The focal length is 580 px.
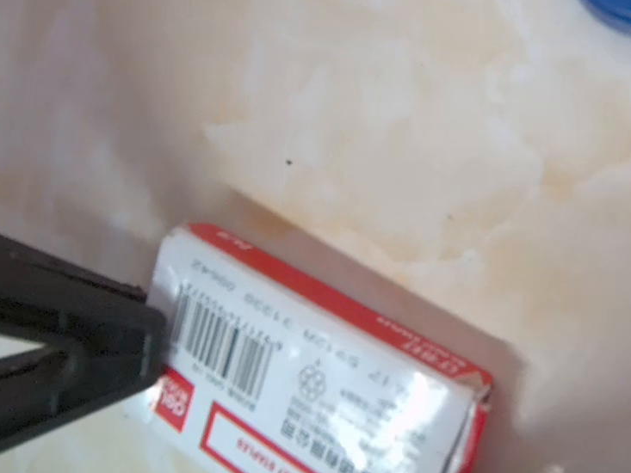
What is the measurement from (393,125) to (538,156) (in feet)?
0.099

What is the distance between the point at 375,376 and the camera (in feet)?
0.337

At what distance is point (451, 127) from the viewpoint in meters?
0.104

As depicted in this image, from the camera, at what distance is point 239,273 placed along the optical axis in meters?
0.120

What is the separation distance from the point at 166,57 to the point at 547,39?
0.092 meters

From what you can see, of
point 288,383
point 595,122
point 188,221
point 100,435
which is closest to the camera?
point 595,122

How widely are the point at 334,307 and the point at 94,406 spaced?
0.161 feet

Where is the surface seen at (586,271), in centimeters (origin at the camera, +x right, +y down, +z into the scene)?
(4.5, 0.6, 8.9)

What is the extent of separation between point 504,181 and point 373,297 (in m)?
0.035

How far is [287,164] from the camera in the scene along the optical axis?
0.129 metres

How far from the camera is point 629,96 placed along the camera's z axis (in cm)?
8.3

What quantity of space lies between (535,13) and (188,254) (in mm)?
80

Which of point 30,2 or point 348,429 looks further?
point 30,2

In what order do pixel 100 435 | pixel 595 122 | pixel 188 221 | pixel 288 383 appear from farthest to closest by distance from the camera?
pixel 100 435, pixel 188 221, pixel 288 383, pixel 595 122

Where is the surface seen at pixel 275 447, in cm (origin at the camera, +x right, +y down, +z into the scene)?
(-0.6, 3.6, 11.6)

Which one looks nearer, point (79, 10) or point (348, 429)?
point (348, 429)

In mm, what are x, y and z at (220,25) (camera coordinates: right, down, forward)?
(-19, -44, 140)

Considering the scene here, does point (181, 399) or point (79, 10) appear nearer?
point (181, 399)

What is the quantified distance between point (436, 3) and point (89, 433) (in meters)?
0.131

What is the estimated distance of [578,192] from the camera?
0.090 metres

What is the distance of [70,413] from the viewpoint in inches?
5.03

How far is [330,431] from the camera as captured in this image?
0.108 metres

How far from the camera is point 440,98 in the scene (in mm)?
106
